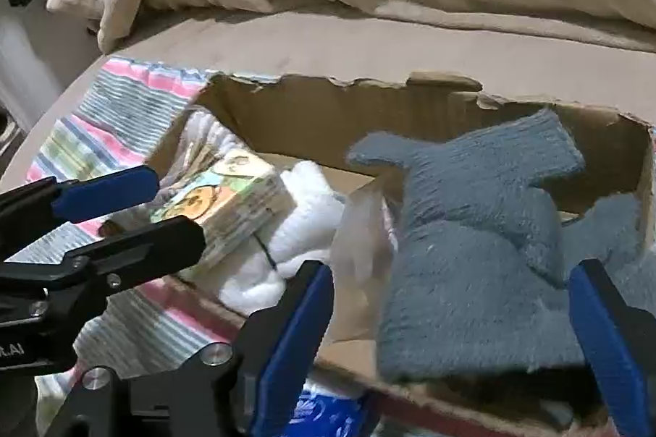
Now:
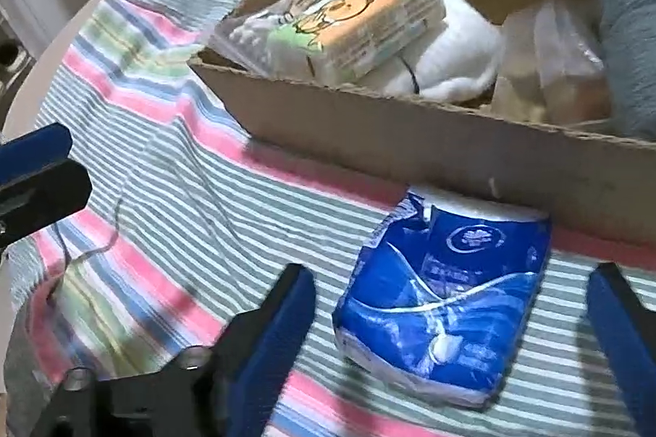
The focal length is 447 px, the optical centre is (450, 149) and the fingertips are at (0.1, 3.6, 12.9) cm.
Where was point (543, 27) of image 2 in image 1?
[360, 222]
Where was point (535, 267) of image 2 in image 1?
out of view
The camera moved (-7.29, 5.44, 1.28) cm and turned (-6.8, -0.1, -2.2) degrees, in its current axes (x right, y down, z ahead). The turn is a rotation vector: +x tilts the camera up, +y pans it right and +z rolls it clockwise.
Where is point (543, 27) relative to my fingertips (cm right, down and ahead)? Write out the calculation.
Match in image 1: (360, 222)
Lens distortion: small
Corrected for the turn = (360, 222) rotated by (6.8, 0.1, 2.2) degrees = (360, 165)
Parallax in x = 360 − 543 = -183 px
Pixels from centre = 360 − 450 = -90 px
Depth = (focal length × move right − pixels from centre × move ahead) / parallax = (447 × (-7.29) − (-90) × 1.28) / (-183) = (-3258.63 − (-115.2)) / (-183) = -3143.43 / (-183) = 17.2 cm
Right of the camera ≈ 3.7 cm
Down from the camera ≈ -4.9 cm
From the fingertips = (right, down, depth) − fingertips = (3.7, -4.9, 17.2) − (0.1, 3.6, 12.9) = (3.6, -8.5, 4.3) cm
If I closed now, would that point be between the fingertips? no
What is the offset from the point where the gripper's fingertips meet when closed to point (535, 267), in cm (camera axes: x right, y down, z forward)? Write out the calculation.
Match in image 1: out of view, so can't triangulate
Depth by eye ≈ 14.3 cm
Right of the camera = (x − centre x) × depth / focal length = (535 − 450) × 14.3 / 447 = 2.7 cm
Down from the camera = (y − centre y) × depth / focal length = (267 − 149) × 14.3 / 447 = 3.8 cm
From the fingertips = (right, down, depth) − fingertips = (2.7, 3.8, 14.3) − (0.1, 3.6, 12.9) = (2.6, 0.2, 1.4) cm
If I closed now, would that point be between the fingertips? maybe
